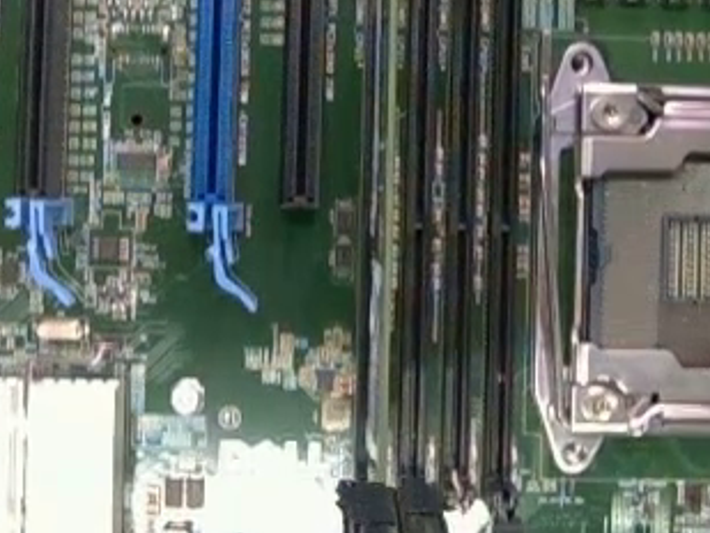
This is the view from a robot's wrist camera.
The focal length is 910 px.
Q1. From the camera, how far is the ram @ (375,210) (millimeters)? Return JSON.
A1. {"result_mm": 220}

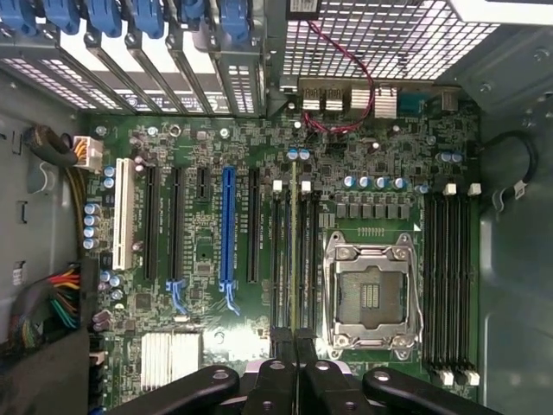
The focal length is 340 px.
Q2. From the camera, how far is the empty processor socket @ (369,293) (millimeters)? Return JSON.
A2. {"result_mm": 274}

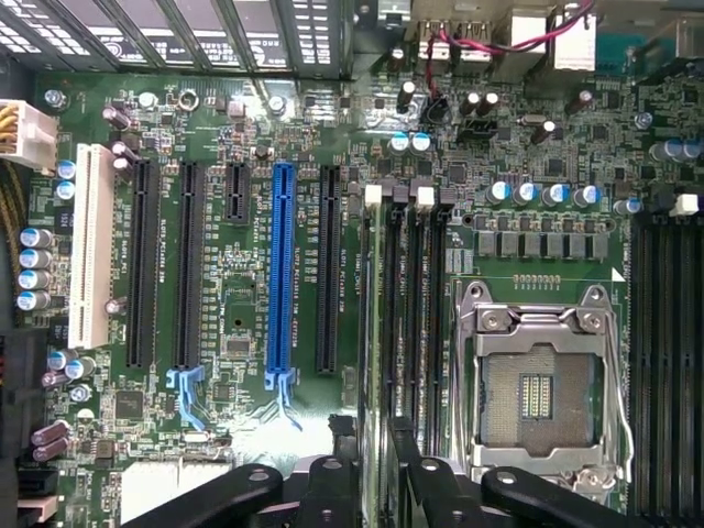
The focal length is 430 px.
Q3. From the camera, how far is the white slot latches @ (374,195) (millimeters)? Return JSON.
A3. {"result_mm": 180}

